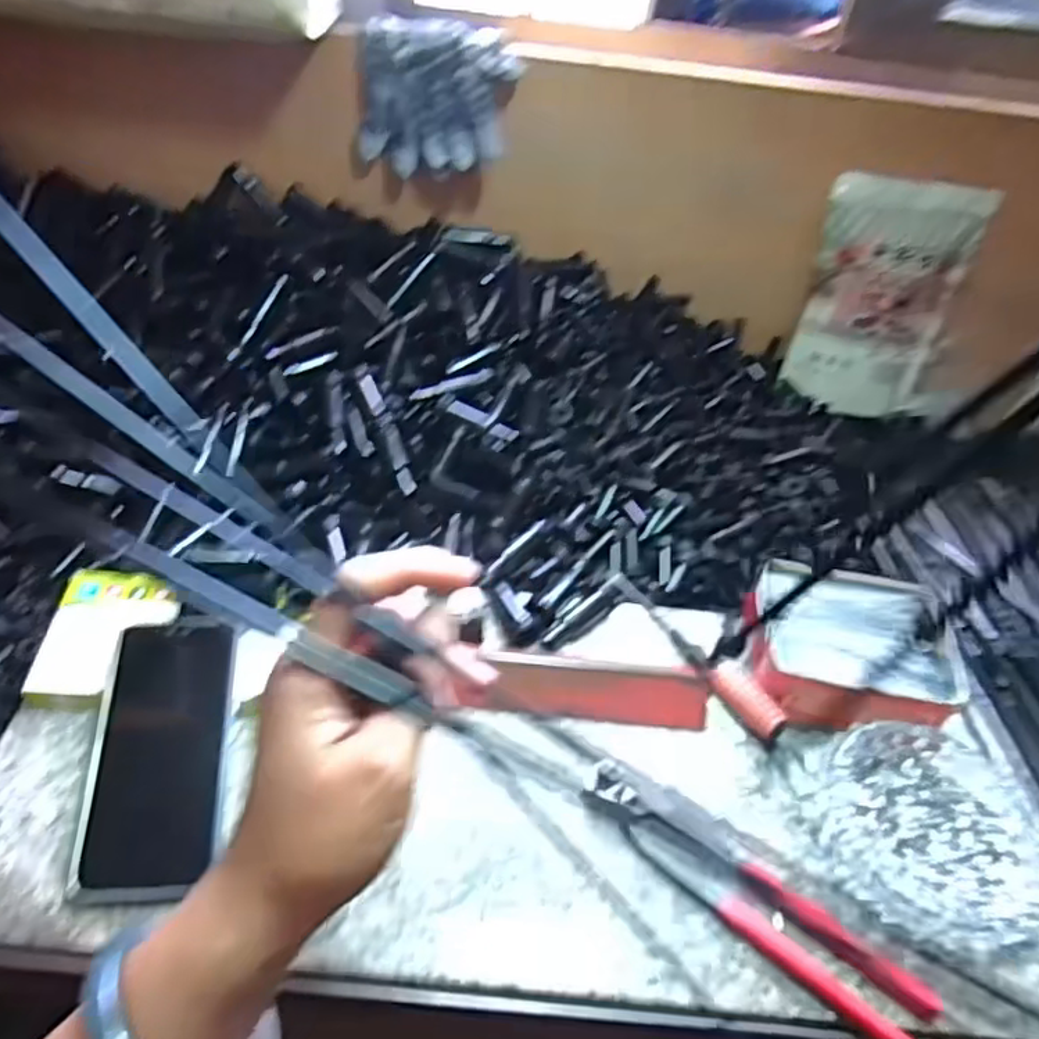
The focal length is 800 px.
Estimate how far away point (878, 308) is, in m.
0.731
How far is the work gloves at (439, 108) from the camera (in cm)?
67.2
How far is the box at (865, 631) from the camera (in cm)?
53.3
